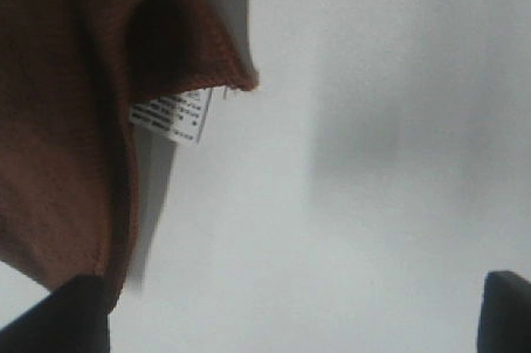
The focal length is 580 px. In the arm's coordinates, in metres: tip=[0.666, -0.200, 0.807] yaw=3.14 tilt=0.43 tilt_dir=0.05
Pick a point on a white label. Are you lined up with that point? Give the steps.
White label: pixel (177, 115)
Going straight down, the gripper lands at: (368, 208)
Error right in the picture ≈ -0.065 m
Error up in the picture ≈ 0.018 m
Picture right, in the arm's axes = (cos(yaw), sin(yaw)) = (cos(3.14), sin(3.14)) = (-1.000, 0.002)
Picture up, in the arm's axes = (-sin(yaw), cos(yaw)) = (-0.002, -1.000)
Move = error right × picture right + error up × picture up = -0.065 × (-1.000, 0.002) + 0.018 × (-0.002, -1.000) = (0.065, -0.018) m
Goal = tip + move = (0.666, -0.200) + (0.065, -0.018) = (0.731, -0.218) m
Length of the move = √(0.065² + (-0.018)²) = 0.067 m
Lined up (within 0.02 m)? 0.067 ≥ 0.02, so no
